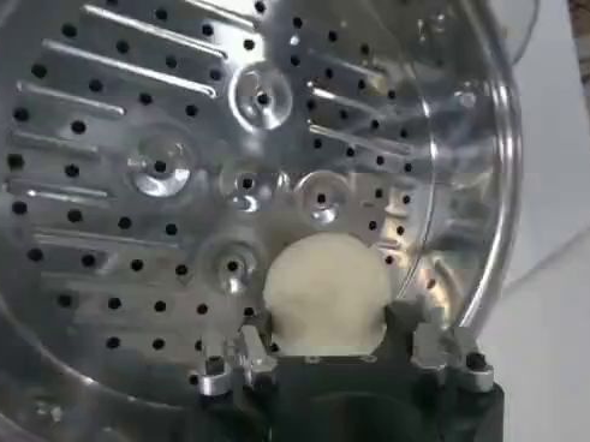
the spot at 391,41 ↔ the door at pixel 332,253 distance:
no door in this image
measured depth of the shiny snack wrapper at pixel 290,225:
not in this picture
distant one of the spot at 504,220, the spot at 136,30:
the spot at 504,220
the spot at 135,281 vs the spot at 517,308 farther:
the spot at 517,308
